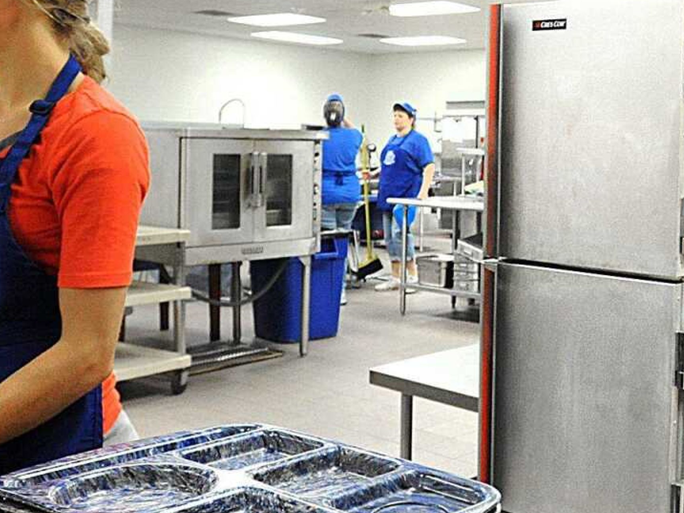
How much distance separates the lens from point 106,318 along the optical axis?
156 centimetres

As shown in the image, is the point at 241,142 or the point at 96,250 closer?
the point at 96,250

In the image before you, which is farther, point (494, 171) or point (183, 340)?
point (183, 340)

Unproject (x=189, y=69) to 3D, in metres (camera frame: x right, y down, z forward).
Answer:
(-2.20, -2.74, 16.20)

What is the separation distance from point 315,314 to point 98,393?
6095 millimetres

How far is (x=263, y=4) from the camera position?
40.7 feet

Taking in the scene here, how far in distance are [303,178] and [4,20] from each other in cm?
545

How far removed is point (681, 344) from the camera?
265 cm

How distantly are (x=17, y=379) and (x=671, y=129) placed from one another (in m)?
1.74

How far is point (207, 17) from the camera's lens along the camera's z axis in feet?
46.0

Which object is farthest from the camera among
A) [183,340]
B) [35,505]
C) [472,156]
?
[472,156]

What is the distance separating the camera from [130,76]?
15.6 m

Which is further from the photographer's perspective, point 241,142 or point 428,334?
point 428,334

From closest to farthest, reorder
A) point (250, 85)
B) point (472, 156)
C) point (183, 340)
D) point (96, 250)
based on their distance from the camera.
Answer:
point (96, 250) → point (183, 340) → point (472, 156) → point (250, 85)

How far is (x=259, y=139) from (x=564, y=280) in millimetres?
4148

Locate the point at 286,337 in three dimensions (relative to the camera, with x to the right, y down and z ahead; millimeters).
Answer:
(-378, 568, 7460)

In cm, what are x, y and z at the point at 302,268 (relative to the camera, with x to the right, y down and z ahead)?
(-26, 9, 730)

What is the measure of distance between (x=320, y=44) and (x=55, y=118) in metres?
15.6

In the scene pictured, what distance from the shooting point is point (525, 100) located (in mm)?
2953

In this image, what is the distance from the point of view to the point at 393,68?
59.9 feet

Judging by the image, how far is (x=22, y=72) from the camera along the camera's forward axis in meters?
1.67

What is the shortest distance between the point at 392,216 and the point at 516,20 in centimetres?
887

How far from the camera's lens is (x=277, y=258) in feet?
23.5
